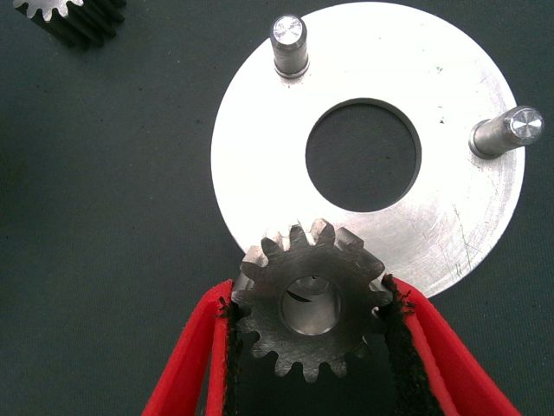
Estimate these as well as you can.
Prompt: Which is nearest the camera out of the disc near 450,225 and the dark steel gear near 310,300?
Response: Should be the dark steel gear.

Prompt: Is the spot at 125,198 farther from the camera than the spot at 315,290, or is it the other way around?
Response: The spot at 125,198, I'd say.

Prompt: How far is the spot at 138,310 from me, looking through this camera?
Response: Somewhere near 6 inches.

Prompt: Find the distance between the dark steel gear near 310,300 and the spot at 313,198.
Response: Best guess: 2 inches.

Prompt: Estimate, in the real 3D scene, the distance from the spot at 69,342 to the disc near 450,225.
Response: approx 7 inches

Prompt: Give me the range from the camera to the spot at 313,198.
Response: 6 inches or so.

